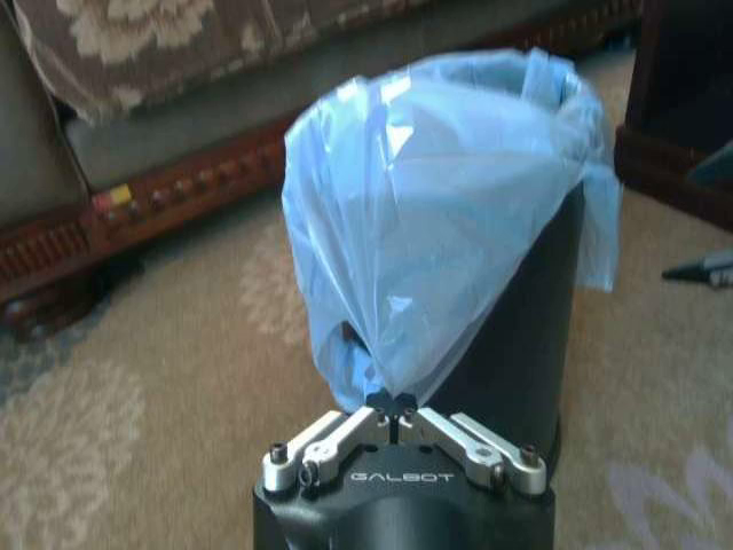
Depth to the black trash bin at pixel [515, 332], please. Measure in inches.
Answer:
10.3 inches
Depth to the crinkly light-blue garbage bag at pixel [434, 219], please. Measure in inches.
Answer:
7.3 inches
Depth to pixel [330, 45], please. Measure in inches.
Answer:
28.5 inches
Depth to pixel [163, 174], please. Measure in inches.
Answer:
26.0 inches
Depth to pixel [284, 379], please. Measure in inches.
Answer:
20.2 inches
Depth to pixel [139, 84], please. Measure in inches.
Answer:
21.4 inches
